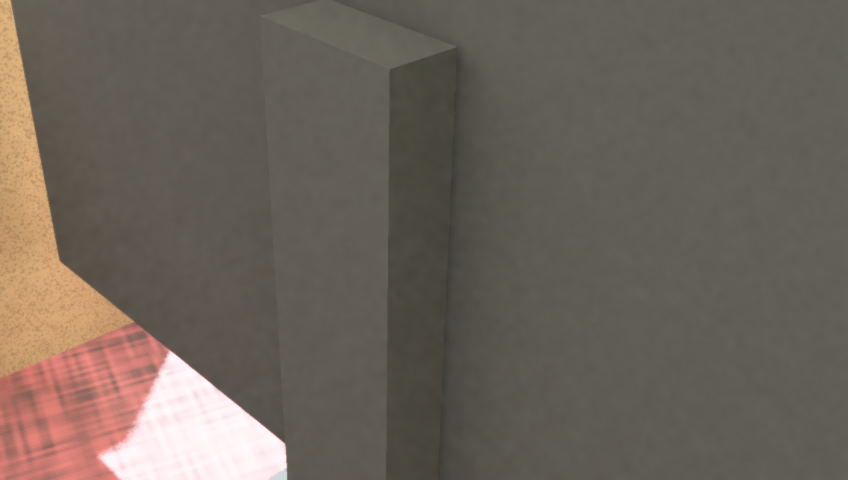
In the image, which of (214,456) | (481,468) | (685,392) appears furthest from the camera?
(214,456)

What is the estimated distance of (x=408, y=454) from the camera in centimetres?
33.7

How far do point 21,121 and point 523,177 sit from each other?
0.353m

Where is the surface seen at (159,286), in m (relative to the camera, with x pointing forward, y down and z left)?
(0.473, 0.022, 0.124)

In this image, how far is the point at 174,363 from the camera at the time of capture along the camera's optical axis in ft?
1.975

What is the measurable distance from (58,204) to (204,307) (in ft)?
0.438

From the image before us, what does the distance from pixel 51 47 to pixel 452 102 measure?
10.32 inches

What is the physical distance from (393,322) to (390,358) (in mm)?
13

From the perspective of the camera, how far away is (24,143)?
1.767 feet

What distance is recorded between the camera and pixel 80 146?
1.583ft

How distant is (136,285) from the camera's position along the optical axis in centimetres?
49.2

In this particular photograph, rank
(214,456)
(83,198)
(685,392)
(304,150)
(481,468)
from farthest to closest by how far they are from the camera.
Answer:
(214,456) > (83,198) > (481,468) > (304,150) > (685,392)

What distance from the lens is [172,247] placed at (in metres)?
0.449

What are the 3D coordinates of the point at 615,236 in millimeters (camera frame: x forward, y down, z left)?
(260, -1, -49)

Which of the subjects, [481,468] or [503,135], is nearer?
[503,135]

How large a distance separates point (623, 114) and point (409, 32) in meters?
0.071

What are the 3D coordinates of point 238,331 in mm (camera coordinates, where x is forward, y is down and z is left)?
(431, 39, 79)

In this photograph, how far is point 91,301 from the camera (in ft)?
1.996

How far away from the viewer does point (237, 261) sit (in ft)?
1.346

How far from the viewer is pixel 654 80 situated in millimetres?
235

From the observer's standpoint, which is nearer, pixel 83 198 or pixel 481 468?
pixel 481 468

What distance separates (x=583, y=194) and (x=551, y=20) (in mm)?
45
